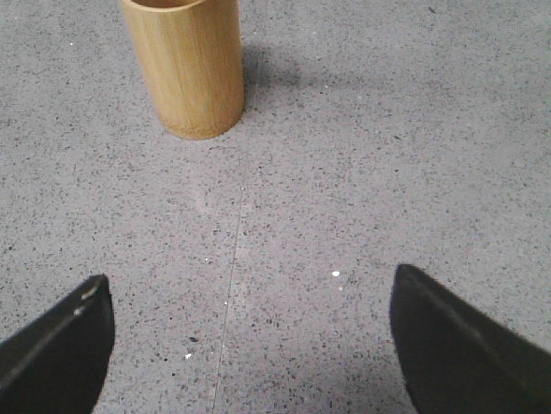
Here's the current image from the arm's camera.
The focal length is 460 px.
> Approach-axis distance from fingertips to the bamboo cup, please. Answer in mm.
Around 211 mm
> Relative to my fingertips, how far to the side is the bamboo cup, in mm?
Left by 42 mm
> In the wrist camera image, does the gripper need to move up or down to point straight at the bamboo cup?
Up
